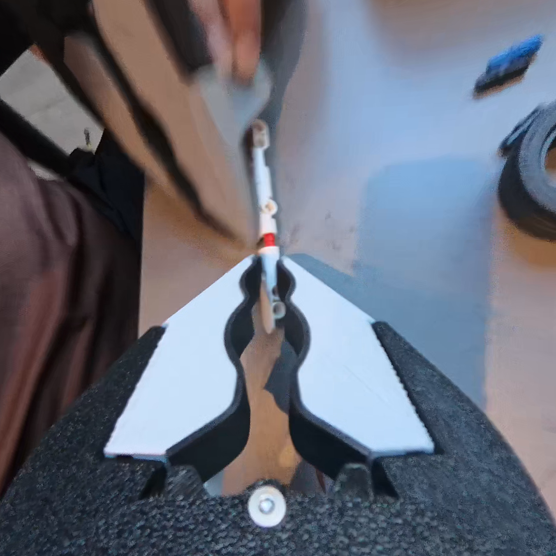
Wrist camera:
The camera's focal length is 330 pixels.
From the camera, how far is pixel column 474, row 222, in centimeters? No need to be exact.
13 cm
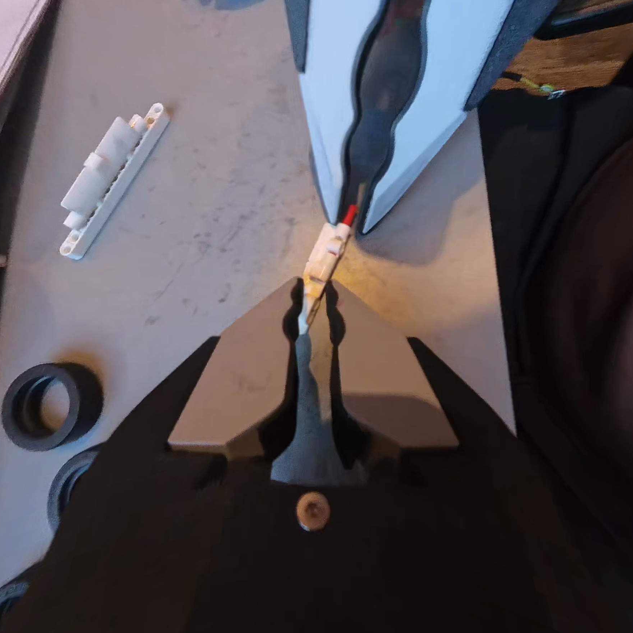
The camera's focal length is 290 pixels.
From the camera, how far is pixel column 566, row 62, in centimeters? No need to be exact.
86 cm
